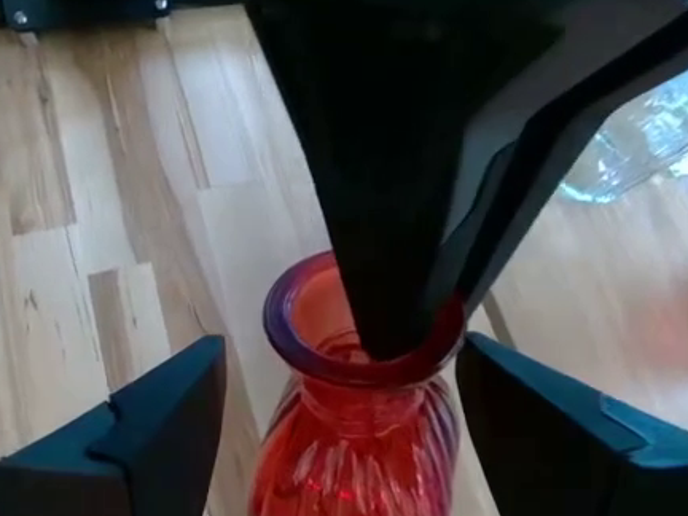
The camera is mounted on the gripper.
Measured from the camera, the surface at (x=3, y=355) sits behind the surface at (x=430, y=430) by 0.204 m.
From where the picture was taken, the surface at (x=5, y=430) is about 0.299 m away.
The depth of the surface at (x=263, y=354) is 0.357 m.
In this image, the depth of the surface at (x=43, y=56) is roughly 0.389 m.
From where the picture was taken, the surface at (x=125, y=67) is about 0.405 m away.
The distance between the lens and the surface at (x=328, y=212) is 0.092 m.
